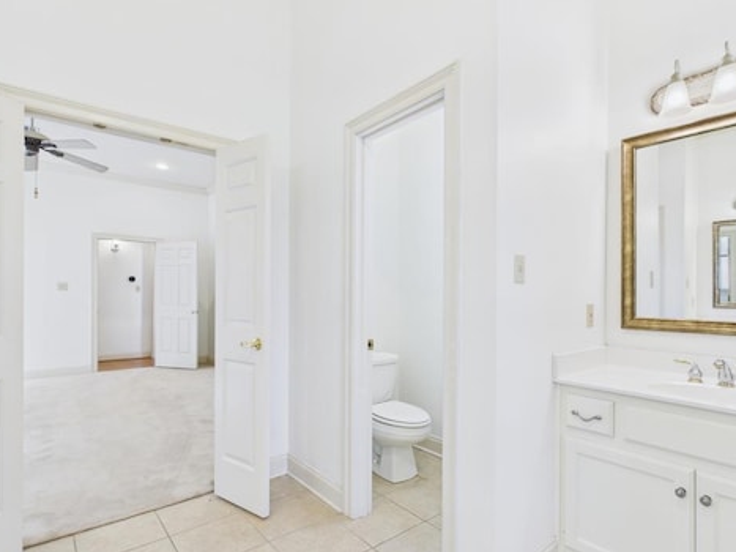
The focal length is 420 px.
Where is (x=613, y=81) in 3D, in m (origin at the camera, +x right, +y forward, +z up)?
(1.26, 2.15, 0.98)

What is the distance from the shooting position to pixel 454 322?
164 cm

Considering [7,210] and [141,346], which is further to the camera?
[141,346]

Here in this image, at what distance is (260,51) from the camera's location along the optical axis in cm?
283

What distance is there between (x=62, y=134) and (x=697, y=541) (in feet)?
20.9

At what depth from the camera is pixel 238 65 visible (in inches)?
107

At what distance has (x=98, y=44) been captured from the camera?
2282 millimetres

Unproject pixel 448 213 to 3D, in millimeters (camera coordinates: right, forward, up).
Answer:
(333, 1708, 247)

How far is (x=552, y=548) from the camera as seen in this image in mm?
1696

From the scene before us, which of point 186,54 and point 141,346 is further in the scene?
point 141,346

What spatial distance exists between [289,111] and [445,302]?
1.89m

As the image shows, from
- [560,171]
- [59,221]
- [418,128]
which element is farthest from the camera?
[59,221]

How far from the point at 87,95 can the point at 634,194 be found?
2793mm

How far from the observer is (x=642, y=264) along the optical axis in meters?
2.02

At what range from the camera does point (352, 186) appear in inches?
87.7

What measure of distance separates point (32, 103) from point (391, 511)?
2727mm

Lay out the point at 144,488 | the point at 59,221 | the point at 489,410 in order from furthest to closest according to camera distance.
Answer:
the point at 59,221, the point at 144,488, the point at 489,410

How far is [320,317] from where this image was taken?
2464 mm

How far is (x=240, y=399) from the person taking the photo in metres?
2.33

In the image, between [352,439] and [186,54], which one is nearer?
[352,439]

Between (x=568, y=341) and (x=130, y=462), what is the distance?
9.66 feet

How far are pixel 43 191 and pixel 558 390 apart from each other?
270 inches

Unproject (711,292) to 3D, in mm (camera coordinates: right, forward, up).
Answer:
(1547, 1813, -80)
